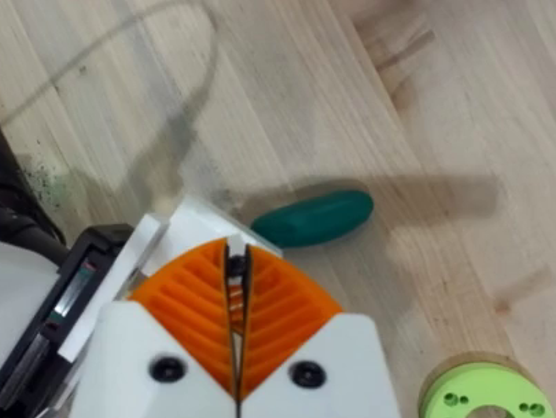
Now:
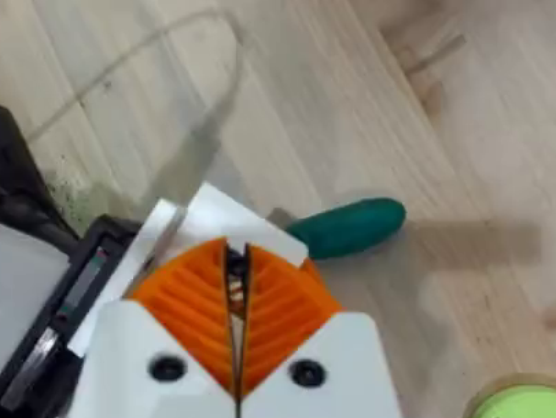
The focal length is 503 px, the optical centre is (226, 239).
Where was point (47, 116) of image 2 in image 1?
[20, 99]
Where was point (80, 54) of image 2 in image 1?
[53, 36]
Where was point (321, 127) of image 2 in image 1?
[295, 118]
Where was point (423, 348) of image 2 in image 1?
[386, 329]
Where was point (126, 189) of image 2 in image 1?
[104, 174]
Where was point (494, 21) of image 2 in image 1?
[462, 18]
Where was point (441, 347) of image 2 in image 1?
[402, 328]
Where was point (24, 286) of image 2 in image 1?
[15, 295]
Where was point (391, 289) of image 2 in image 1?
[358, 274]
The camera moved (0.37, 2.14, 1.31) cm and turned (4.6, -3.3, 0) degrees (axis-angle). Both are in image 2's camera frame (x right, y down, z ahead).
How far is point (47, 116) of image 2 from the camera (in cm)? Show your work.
Same point in image 1: (20, 99)
Lens distortion: small
Without the rotation = (20, 99) rotated by (-4.6, 3.3, 0) degrees = (57, 144)
Shift in y = 144 − 116 = 28 px
Pixels from centre = 144 − 239 = -95 px
Depth = (focal length × move down − pixels from centre × move ahead) ÷ shift = (503 × 2.14 − (-95) × 1.31) ÷ 28 = (1076.42 − (-124.45)) ÷ 28 = 1200.87 ÷ 28 = 42.9 cm
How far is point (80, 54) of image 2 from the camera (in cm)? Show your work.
Same point in image 1: (53, 36)
Lens distortion: small
Without the rotation = (53, 36) rotated by (-4.6, 3.3, 0) degrees = (89, 85)
Shift in y = 85 − 54 = 31 px
Pixels from centre = 85 − 239 = -154 px
Depth = (focal length × move down − pixels from centre × move ahead) ÷ shift = (503 × 2.14 − (-154) × 1.31) ÷ 31 = (1076.42 − (-201.74)) ÷ 31 = 1278.16 ÷ 31 = 41.2 cm
